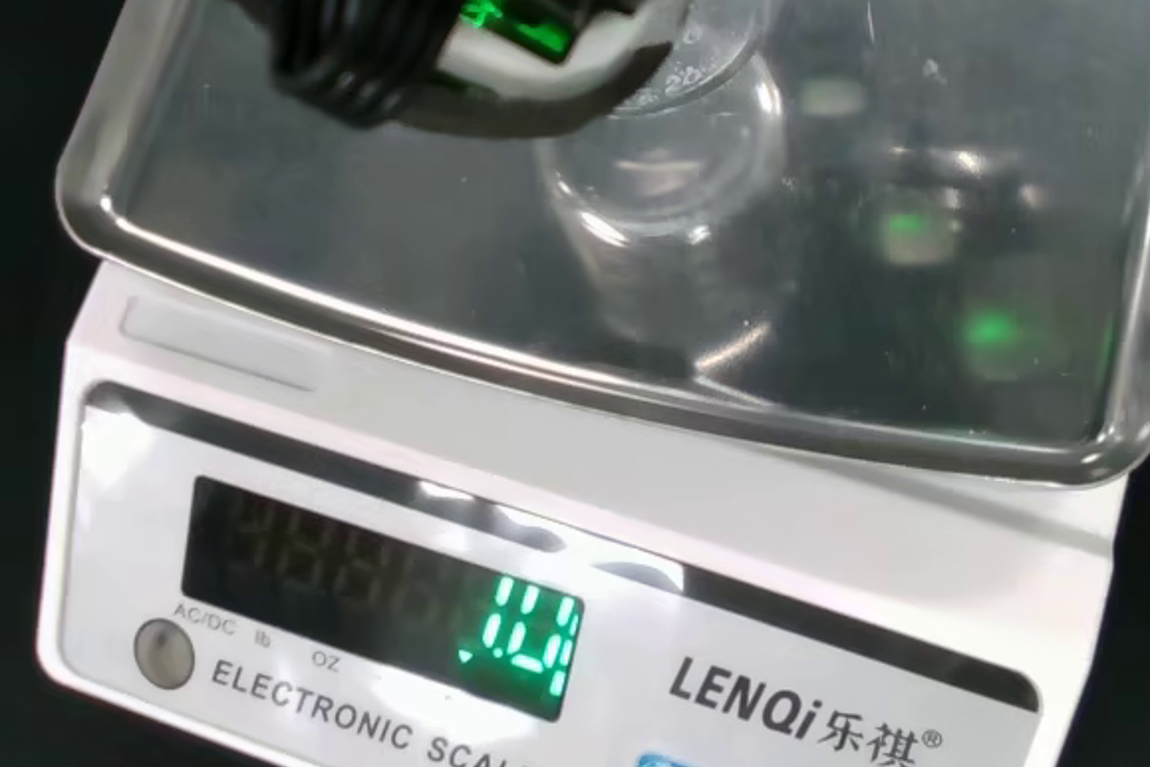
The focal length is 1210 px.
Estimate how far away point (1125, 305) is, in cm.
19.2
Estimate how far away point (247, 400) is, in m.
0.221
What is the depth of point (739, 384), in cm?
19.5
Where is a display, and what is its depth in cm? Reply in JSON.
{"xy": [487, 632], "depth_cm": 21.9}
